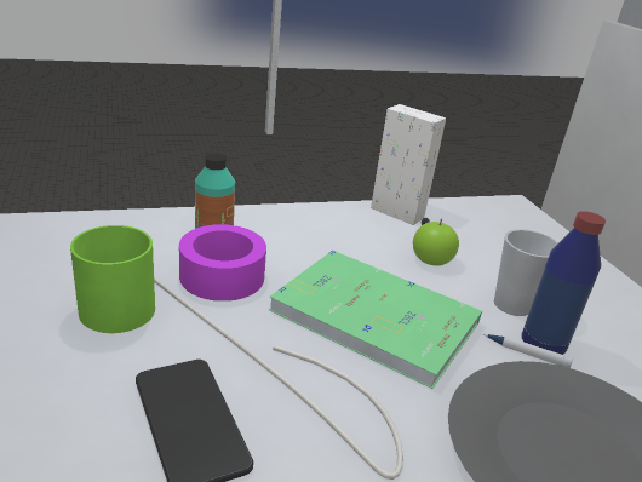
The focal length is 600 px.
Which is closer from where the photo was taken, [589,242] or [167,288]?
[589,242]

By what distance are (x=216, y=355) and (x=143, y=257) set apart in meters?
0.132

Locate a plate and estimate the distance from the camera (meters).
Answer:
[577, 458], 0.571 meters

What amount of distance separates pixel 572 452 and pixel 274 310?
356 mm

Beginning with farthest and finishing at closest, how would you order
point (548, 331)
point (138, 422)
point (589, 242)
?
point (548, 331) > point (589, 242) > point (138, 422)

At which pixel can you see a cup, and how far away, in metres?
(521, 270), 0.740 metres

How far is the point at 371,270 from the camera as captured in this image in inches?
31.41

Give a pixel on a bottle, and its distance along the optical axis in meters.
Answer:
[566, 286], 0.667 meters

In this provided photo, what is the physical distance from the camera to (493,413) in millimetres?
607

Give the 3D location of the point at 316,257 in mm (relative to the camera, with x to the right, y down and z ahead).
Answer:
(-6, 23, 853)

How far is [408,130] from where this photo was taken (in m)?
0.919

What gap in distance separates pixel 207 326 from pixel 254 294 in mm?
86

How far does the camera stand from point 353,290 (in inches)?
29.63

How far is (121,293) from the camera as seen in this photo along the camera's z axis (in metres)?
0.640

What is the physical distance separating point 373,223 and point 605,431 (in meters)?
0.468

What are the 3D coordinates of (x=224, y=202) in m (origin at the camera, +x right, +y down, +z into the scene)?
(-0.135, -0.053, 0.838)

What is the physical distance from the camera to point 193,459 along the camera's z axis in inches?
20.30

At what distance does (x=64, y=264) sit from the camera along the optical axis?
76.9 centimetres

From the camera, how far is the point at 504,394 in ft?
2.070

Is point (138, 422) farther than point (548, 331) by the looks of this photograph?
No
